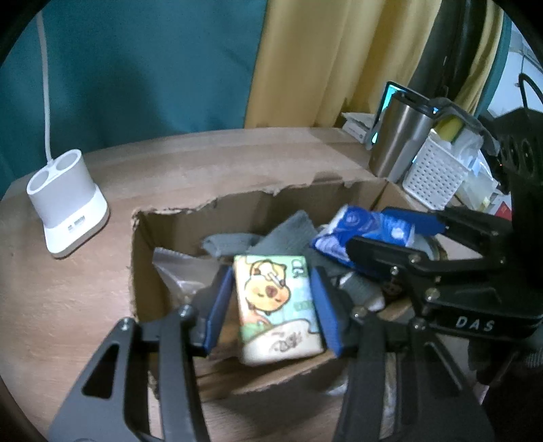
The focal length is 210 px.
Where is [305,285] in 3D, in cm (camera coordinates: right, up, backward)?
(2.1, -3.9, -11.9)

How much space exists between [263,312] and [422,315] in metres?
0.080

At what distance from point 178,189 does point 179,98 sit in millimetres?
177

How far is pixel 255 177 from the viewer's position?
289 millimetres

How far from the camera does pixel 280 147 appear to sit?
1.175 ft

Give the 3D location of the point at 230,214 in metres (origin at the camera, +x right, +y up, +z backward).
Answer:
(-0.031, 0.005, -0.160)

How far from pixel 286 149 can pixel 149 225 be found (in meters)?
0.282

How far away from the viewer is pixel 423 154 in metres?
0.271

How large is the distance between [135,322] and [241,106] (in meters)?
0.387

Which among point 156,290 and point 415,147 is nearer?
point 156,290

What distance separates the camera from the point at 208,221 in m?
0.155

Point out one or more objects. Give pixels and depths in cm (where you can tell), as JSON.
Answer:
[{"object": "cartoon-printed tissue pack", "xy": [275, 302], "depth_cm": 10.8}, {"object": "wooden table", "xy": [68, 289]}, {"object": "torn-rimmed box", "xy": [163, 238], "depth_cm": 14.7}, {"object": "clear bag", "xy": [176, 268]}]

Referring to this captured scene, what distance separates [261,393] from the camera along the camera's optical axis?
0.118 meters

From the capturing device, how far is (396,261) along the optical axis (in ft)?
0.325

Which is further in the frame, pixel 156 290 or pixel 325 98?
pixel 325 98

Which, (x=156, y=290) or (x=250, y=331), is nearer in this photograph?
(x=250, y=331)

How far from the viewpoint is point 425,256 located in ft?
0.280

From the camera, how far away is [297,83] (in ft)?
1.098
